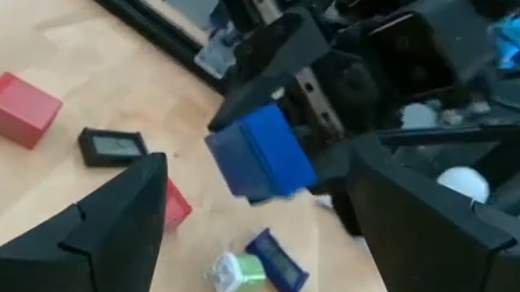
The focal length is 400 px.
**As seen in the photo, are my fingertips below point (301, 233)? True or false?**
false

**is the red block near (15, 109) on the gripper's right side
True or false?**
false

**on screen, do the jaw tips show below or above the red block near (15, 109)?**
below

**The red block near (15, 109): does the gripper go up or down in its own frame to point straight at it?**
down

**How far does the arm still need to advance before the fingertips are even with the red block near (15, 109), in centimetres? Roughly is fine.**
20 centimetres

